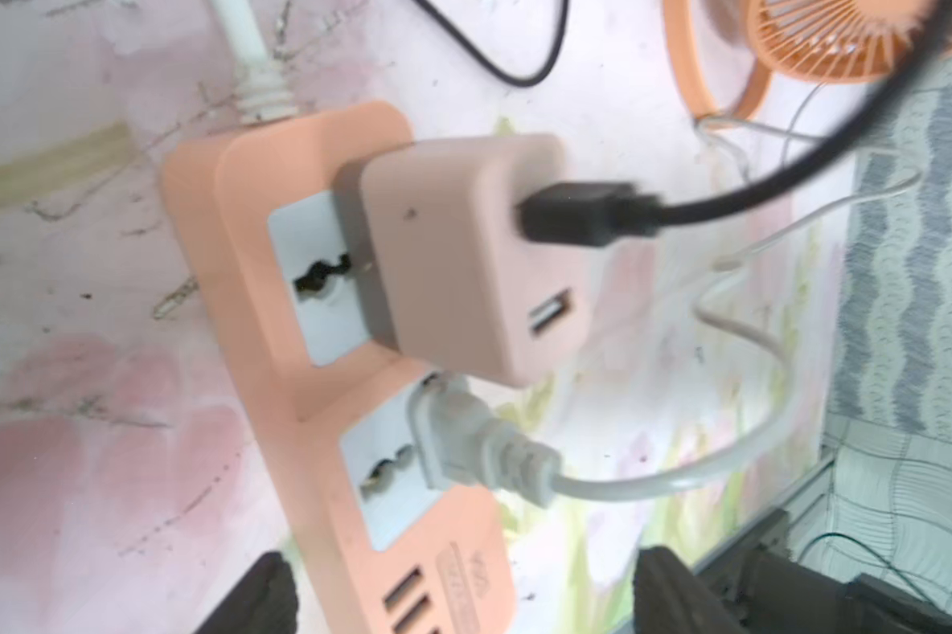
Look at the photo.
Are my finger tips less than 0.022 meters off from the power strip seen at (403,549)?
No.

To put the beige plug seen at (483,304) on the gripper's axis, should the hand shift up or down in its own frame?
up

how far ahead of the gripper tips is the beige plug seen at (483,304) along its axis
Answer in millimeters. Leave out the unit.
18

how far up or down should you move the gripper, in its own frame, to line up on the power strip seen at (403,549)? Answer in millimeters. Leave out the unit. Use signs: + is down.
35

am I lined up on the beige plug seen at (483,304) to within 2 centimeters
No.

